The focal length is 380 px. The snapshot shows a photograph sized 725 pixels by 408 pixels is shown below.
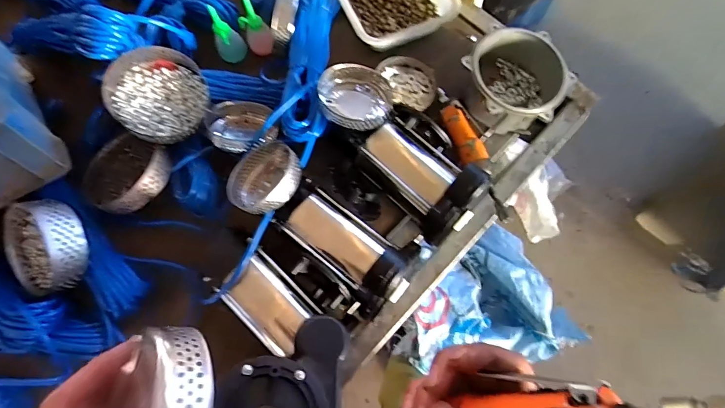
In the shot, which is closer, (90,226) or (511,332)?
(90,226)

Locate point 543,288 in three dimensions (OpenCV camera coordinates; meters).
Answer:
(0.452, 0.209, 0.959)

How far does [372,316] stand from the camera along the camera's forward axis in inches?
19.67

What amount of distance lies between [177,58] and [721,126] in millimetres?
1972

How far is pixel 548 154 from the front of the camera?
2.151 feet

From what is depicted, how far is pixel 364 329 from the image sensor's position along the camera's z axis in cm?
57.9

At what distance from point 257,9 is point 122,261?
1.657 ft

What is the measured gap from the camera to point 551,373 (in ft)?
3.934

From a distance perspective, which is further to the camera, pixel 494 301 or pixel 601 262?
pixel 601 262

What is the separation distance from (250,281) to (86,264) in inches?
9.73

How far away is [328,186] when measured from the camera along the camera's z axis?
21.86 inches

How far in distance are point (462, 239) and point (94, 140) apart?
0.614 meters

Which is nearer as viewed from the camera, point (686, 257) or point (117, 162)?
point (117, 162)

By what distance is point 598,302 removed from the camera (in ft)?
4.946

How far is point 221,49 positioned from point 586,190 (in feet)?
4.846

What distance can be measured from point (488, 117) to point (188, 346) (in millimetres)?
542

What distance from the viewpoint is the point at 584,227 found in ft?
5.079

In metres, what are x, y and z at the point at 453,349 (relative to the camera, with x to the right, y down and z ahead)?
(0.055, 0.088, 0.235)

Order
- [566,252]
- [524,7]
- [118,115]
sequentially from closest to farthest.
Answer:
[118,115] → [524,7] → [566,252]

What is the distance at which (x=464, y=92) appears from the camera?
2.178ft

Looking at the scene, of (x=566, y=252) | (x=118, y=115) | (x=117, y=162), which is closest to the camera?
(x=118, y=115)

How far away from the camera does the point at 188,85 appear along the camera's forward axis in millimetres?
603

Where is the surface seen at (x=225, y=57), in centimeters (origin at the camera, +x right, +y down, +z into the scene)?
(-24.5, -26.4, 68.3)
